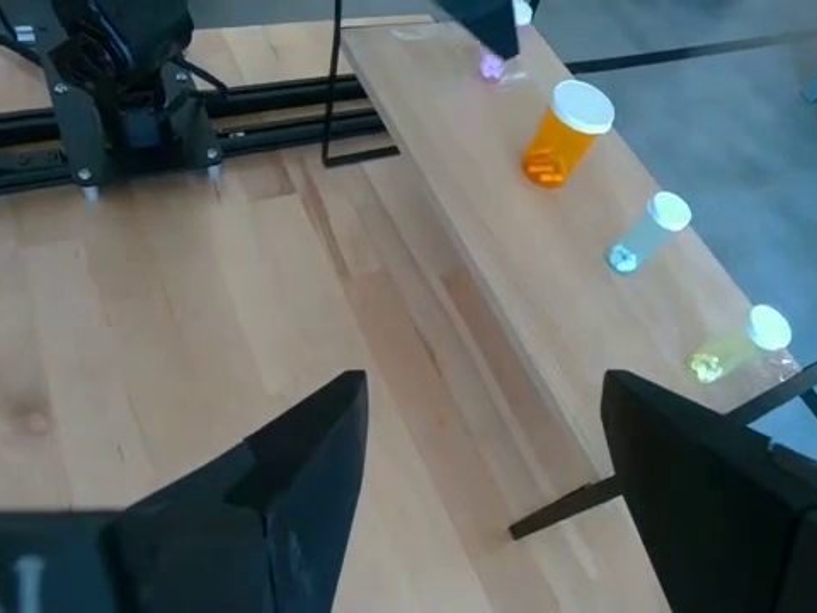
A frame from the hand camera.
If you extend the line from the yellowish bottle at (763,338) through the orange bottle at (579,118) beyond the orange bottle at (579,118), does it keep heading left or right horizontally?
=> left
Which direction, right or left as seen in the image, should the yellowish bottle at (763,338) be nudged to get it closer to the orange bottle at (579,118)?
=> left
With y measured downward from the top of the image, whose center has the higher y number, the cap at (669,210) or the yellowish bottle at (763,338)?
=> the yellowish bottle
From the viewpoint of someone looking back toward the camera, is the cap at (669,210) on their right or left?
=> left
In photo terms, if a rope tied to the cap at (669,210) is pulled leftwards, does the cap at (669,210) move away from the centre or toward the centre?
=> toward the centre
